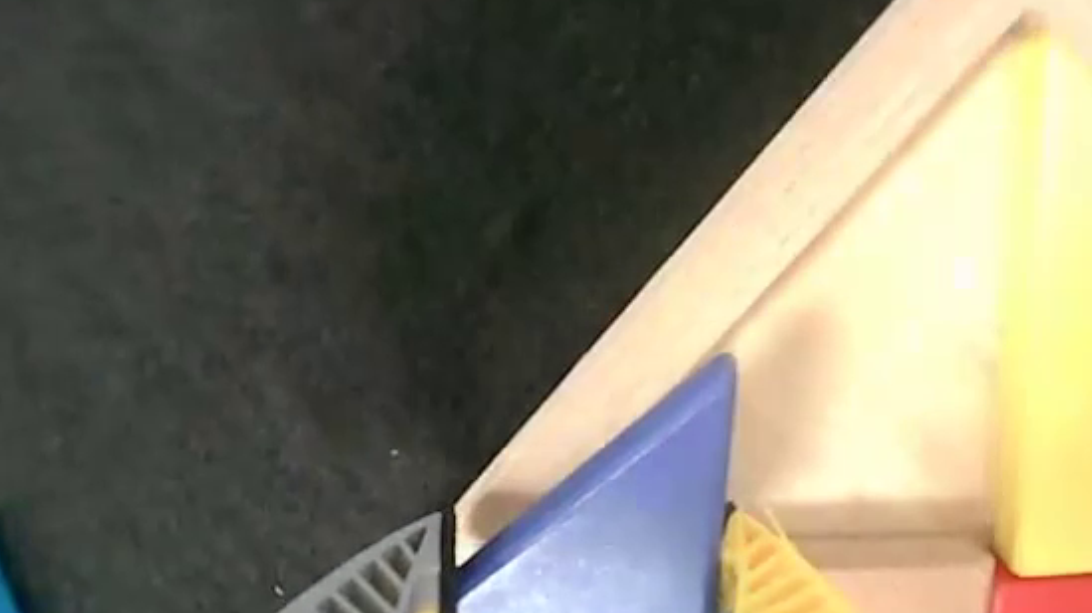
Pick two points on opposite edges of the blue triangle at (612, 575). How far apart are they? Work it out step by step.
Actual size: about 3.2 cm
Edges: (473, 558), (716, 588)
Apparent size = sqrt((716 - 473)^2 + (588 - 558)^2) = 245 px
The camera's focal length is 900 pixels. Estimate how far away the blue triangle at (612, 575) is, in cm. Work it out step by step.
Distance = focal length * actual size / apparent size = 900 * 3.2 / 245 = 11.8 cm
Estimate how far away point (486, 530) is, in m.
0.124
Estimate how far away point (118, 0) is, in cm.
11.1
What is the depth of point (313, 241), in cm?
12.0
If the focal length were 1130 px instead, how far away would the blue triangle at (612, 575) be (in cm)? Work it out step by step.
Distance = focal length * actual size / apparent size = 1130 * 3.2 / 245 = 14.8 cm
